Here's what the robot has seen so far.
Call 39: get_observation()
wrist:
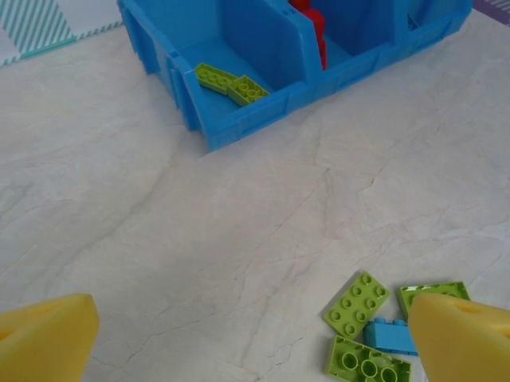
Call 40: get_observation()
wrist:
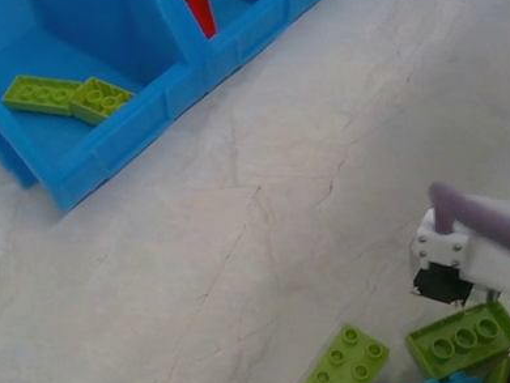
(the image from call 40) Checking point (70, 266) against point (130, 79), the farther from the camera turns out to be point (130, 79).
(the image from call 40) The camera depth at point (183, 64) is 39.4 centimetres.
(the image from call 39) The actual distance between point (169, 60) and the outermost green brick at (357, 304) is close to 30.5 centimetres.
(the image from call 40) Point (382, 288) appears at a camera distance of 33.9 centimetres.
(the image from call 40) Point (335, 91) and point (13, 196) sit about 27.9 centimetres from each other.
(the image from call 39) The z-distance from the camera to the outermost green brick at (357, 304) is 29.0 centimetres.
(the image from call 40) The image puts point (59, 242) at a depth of 36.8 centimetres.
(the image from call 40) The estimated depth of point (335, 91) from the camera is 45.3 centimetres.
